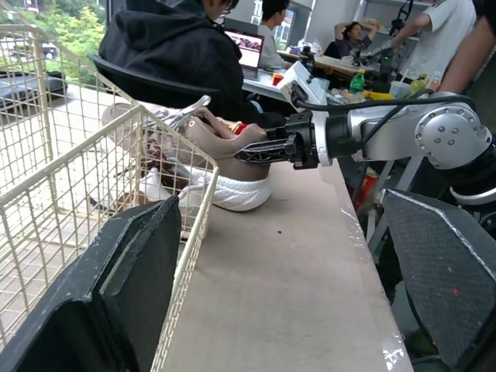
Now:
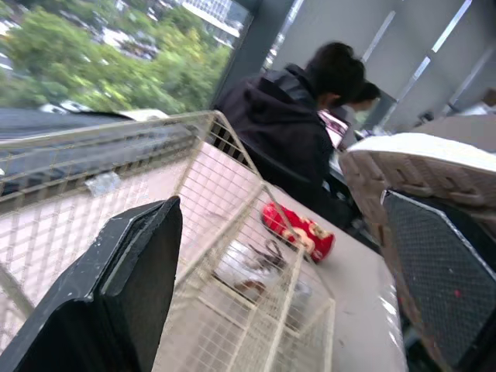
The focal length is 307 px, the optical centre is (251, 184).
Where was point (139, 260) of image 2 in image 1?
on the gripper
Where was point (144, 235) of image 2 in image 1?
on the gripper
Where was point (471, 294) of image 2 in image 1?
on the gripper
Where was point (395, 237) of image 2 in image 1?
on the gripper
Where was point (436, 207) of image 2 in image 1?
on the gripper
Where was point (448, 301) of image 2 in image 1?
on the gripper
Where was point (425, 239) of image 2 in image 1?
on the gripper
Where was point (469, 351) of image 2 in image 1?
on the gripper
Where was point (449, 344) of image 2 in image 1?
on the gripper
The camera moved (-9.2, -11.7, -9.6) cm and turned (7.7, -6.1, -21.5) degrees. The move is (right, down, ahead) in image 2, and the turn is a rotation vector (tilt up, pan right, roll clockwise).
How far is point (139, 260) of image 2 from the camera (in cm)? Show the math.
In image 1: it moves with the camera, so can't triangulate
Depth ≈ 6.5 cm
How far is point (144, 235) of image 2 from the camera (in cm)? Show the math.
In image 1: it moves with the camera, so can't triangulate
Depth ≈ 7.2 cm
